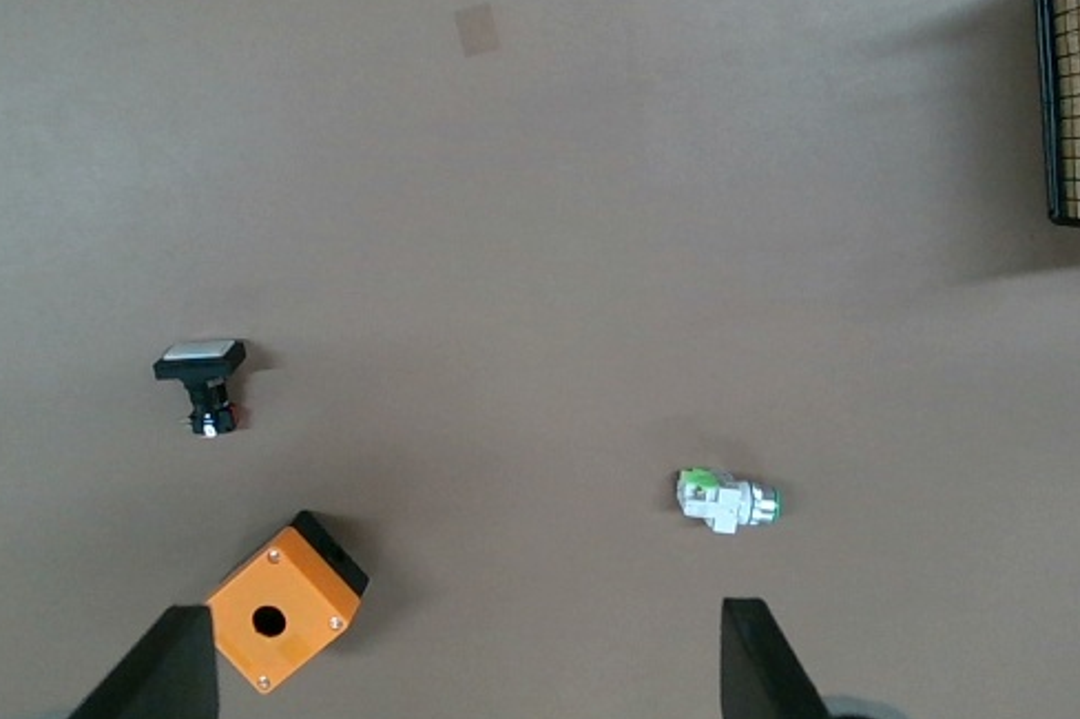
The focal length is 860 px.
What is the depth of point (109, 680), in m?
0.12
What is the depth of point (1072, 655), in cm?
59.2
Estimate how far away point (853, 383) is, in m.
0.57
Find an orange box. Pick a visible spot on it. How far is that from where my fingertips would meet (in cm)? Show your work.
Where the fingertips would meet: pixel (473, 621), depth ≈ 16.4 cm
Orange box: pixel (291, 598), depth ≈ 54.1 cm
Forward = object depth − fingertip depth = 54.1 − 16.4 = 37.7 cm
Right of the fingertips ≈ -13.9 cm
Down from the fingertips ≈ 12.8 cm
Straight-line distance = √(forward² + right² + down²) = √(37.7² + (-13.9)² + 12.8²) = 42.2 cm
